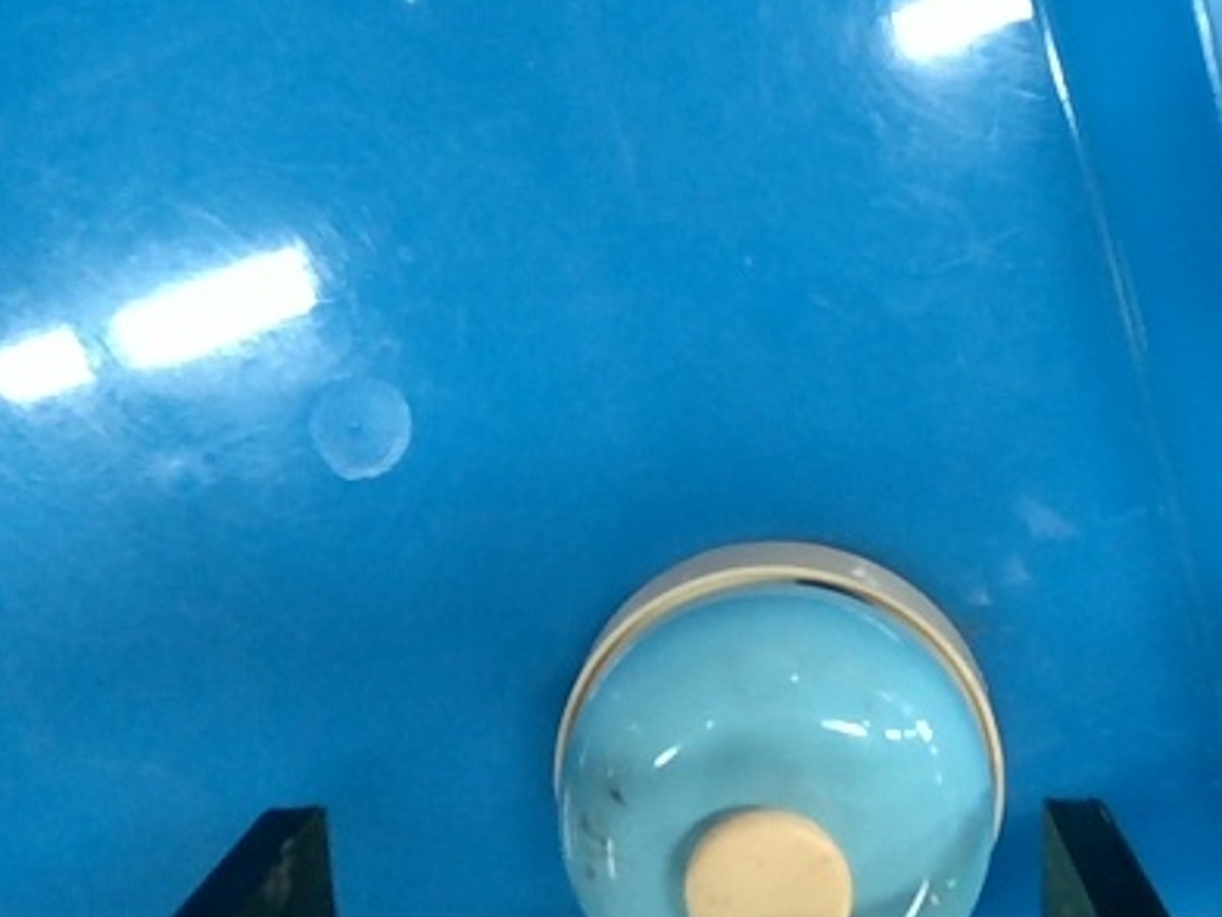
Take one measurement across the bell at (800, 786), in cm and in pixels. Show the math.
Actual size: about 6.0 cm
Edges: (556, 786), (1002, 786)
Size in the image = 1002 - 556 = 446 px
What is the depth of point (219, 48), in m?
0.178
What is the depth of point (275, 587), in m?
0.187
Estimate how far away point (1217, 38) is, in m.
0.144
